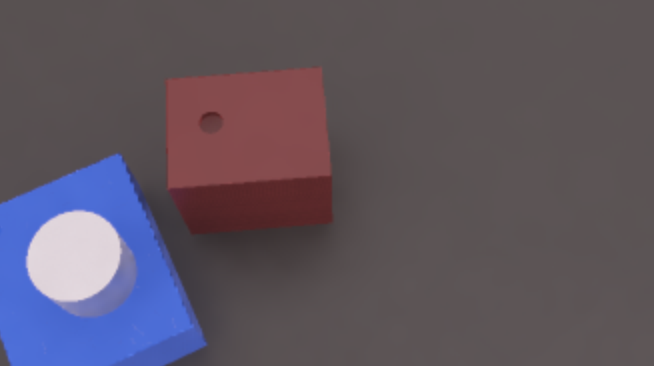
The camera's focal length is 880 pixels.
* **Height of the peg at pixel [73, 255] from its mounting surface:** 3 cm
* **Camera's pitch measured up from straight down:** 20 degrees
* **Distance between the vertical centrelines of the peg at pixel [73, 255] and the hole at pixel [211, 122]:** 7 cm
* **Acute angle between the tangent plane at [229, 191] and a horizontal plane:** 88 degrees
